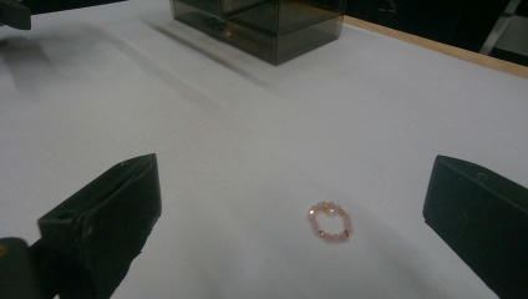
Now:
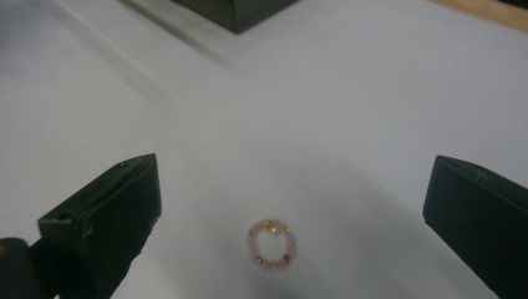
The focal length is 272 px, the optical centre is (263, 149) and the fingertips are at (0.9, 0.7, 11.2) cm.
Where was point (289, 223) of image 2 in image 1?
[343, 206]
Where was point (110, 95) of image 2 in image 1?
[167, 104]
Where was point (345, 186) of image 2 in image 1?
[388, 179]
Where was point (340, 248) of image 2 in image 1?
[392, 226]
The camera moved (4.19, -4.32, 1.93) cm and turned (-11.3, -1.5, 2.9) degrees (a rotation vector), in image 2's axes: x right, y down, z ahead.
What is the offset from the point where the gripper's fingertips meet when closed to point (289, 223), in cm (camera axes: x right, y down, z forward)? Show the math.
In image 1: (343, 206)
Lens distortion: small
With the camera's turn undone = (343, 206) rotated by (11.3, 1.5, -2.9) degrees = (351, 148)
Parallax in y = 148 - 223 = -75 px
Pixels from centre = 148 - 149 = -1 px
Depth = (focal length · move down - pixels from centre · move ahead) / parallax = (272 · (-4.32) - (-1) · 1.93) / (-75) = (-1175.04 - (-1.93)) / (-75) = -1173.11 / (-75) = 15.6 cm
Right of the camera = (x - centre x) · depth / focal length = (289 - 263) · 15.6 / 272 = 1.5 cm
Down from the camera = (y - centre y) · depth / focal length = (223 - 149) · 15.6 / 272 = 4.2 cm
From the fingertips = (right, down, depth) - fingertips = (1.5, 4.2, 15.6) - (0.9, 0.7, 11.2) = (0.6, 3.5, 4.4) cm
Between the fingers? no
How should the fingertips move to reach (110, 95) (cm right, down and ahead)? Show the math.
In image 1: (167, 104)
Lens distortion: small
With the camera's turn undone = (167, 104) rotated by (11.3, 1.5, -2.9) degrees = (167, 52)
Parallax in x = 167 - 110 = 57 px
Pixels from centre = 167 - 263 = -96 px
Depth = (focal length · move right - pixels from centre · move ahead) / parallax = (272 · 4.19 - (-96) · 1.93) / 57 = (1139.68 - (-185.28)) / 57 = 1324.96 / 57 = 23.2 cm
Right of the camera ≈ -13.2 cm
Down from the camera ≈ -4.6 cm
From the fingertips = (right, down, depth) - fingertips = (-13.2, -4.6, 23.2) - (0.9, 0.7, 11.2) = (-14.1, -5.3, 12.0) cm
Between the fingers? no
